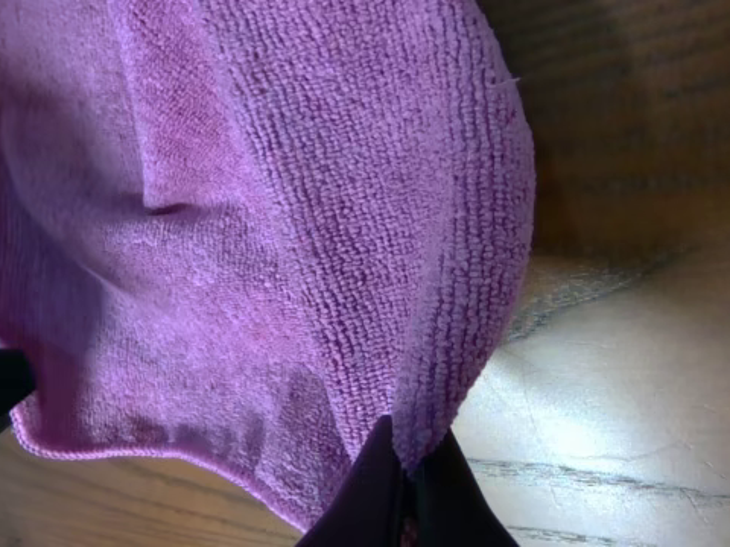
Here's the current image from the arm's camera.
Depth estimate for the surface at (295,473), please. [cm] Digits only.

16.0

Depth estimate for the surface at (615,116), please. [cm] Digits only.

10.8

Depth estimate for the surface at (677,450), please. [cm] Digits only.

11.7

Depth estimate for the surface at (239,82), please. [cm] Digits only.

14.2

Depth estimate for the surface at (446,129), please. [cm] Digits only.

10.9

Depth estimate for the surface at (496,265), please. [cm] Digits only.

9.5

